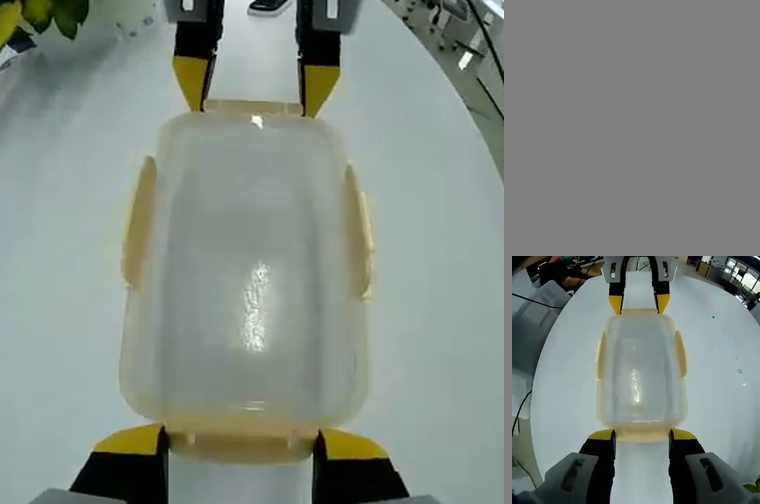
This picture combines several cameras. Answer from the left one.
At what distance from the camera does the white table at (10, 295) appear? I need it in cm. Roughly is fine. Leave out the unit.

20

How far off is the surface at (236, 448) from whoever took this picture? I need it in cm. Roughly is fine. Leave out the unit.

9

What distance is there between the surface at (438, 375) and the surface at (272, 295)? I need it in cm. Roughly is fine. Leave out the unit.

15

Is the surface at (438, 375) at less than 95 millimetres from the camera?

no

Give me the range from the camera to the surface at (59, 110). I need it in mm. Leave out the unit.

282

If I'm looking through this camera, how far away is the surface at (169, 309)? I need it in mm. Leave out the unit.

168

